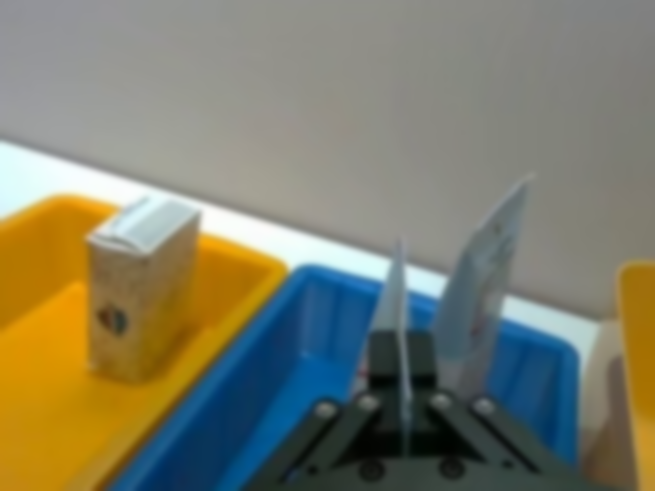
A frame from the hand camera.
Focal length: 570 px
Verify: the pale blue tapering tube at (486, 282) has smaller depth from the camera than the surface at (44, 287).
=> yes
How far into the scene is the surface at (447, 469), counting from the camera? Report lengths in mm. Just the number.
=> 117
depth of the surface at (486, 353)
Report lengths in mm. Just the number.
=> 252
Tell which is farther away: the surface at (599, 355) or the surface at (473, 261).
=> surface at (599, 355)
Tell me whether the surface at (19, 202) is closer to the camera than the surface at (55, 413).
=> no
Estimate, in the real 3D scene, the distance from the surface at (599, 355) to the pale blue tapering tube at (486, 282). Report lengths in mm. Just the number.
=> 118
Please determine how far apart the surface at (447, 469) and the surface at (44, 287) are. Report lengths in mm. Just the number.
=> 333
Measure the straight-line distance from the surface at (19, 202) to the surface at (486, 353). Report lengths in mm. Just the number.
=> 421
